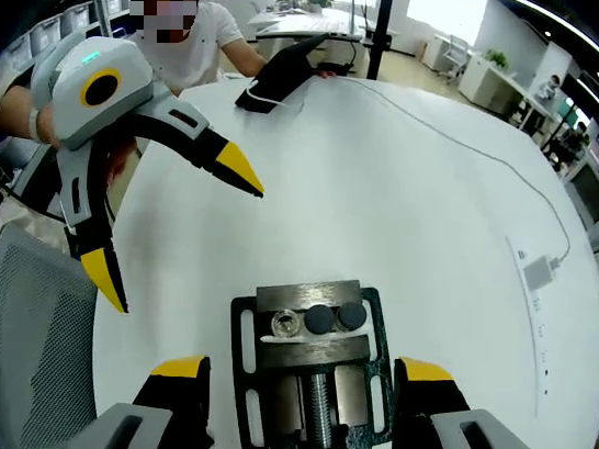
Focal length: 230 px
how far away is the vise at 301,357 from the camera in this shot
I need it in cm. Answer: Somewhere near 14.8 cm.
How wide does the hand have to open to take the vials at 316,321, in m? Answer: That'd be about 0.018 m.
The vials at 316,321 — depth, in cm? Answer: 13.9 cm from the camera.
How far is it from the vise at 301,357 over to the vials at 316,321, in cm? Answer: ~3.2 cm
